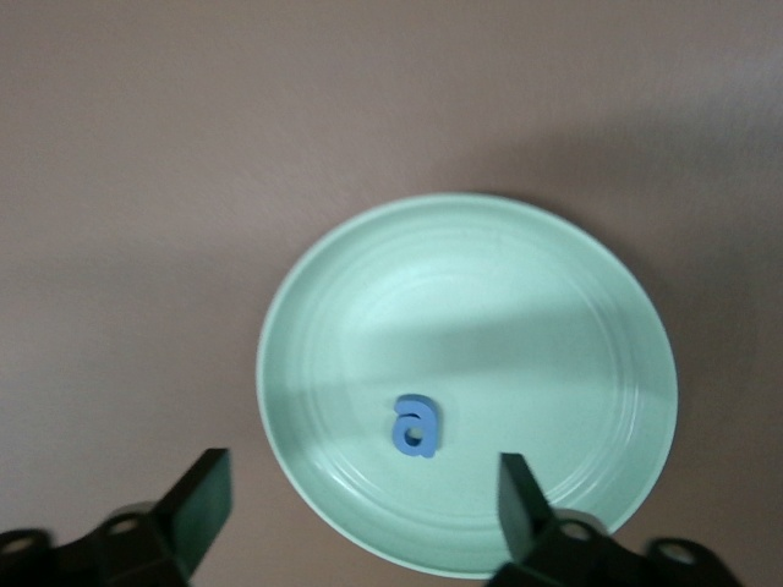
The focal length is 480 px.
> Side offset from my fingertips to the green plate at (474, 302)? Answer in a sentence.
To line the gripper up with the green plate, it needs to move 1.9 inches right.
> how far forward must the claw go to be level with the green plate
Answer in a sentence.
The gripper's remaining advance to be level with the green plate is 3.0 inches.
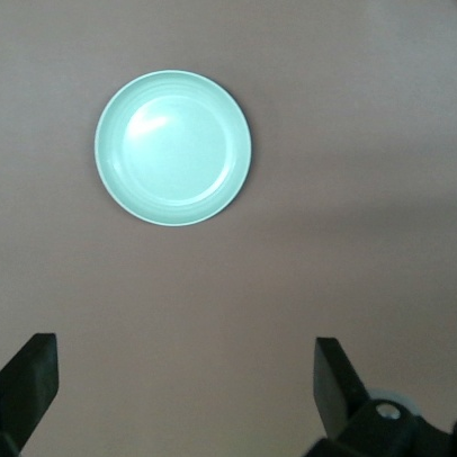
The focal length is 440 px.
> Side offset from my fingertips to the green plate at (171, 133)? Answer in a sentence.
To line the gripper up with the green plate, it needs to move 1.8 inches left.
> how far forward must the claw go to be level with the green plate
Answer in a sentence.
The gripper's remaining advance to be level with the green plate is 16.7 inches.
